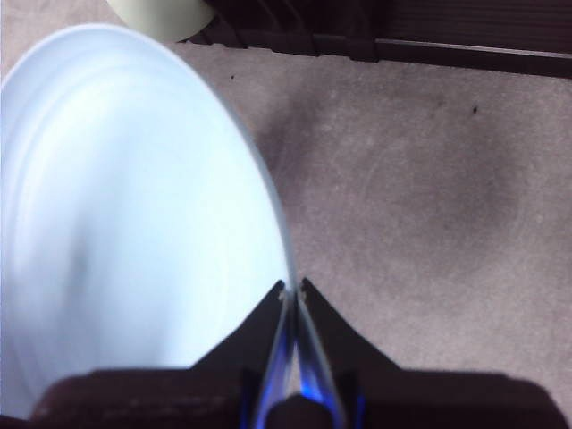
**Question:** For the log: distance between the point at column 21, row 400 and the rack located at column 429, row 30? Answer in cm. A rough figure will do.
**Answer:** ~34 cm

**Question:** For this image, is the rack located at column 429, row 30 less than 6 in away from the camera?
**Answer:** No

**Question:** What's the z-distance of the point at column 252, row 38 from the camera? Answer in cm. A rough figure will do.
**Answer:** ~37 cm

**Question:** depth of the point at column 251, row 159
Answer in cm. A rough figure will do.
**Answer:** ~15 cm

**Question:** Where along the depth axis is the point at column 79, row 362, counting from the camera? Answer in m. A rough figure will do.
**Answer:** ~0.21 m

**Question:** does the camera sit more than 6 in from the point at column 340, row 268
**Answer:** Yes

